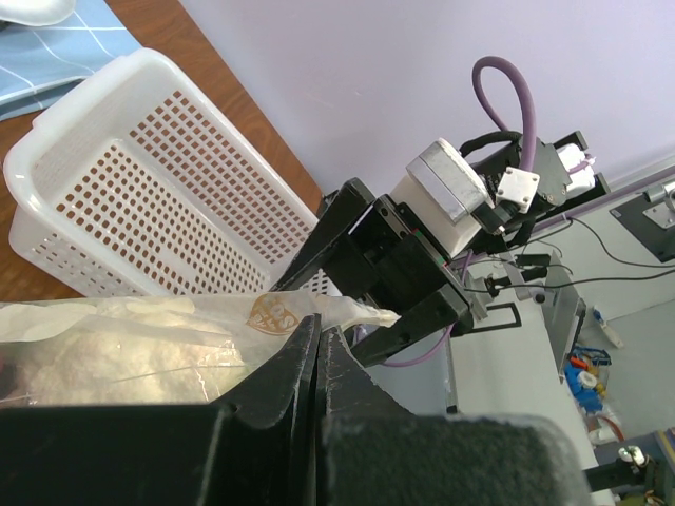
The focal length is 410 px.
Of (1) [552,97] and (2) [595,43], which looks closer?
(2) [595,43]

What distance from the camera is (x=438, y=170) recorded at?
0.22 meters

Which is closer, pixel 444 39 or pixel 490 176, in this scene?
pixel 490 176

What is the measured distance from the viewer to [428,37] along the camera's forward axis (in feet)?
2.47

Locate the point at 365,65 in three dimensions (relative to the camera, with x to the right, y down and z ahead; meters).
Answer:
(0.041, -0.373, 0.800)

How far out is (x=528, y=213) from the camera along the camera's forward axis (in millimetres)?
285

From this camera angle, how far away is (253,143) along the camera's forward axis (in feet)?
2.41

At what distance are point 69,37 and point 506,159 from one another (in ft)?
1.64

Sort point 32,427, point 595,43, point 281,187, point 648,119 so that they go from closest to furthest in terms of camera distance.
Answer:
point 32,427 → point 281,187 → point 595,43 → point 648,119

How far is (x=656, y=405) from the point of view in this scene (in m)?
2.34

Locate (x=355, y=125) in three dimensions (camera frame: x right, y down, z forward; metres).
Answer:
(0.025, -0.279, 0.877)

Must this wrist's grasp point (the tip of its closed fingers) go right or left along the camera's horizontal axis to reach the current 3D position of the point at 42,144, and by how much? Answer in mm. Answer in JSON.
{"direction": "left", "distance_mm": 195}

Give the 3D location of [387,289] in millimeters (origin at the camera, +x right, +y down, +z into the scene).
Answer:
(30, 23, 290)

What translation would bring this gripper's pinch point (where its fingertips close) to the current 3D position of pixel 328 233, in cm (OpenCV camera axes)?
(-0.2, -4.0, 12.7)

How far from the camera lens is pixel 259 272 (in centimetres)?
58.8

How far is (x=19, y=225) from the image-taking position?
0.964 ft

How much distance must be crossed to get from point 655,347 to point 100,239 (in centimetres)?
309.3

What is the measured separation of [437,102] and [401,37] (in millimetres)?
143

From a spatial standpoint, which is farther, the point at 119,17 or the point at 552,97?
the point at 552,97

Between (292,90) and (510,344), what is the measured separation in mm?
2255

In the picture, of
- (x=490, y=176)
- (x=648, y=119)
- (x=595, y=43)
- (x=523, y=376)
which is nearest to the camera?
(x=490, y=176)

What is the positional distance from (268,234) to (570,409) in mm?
2362

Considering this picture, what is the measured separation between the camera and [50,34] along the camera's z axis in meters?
0.44

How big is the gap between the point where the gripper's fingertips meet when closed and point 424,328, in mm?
128

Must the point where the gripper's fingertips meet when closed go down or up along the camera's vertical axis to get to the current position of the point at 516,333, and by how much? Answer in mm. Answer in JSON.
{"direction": "down", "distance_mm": 462}

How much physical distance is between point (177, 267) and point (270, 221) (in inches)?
5.69

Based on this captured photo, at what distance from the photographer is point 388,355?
280 millimetres
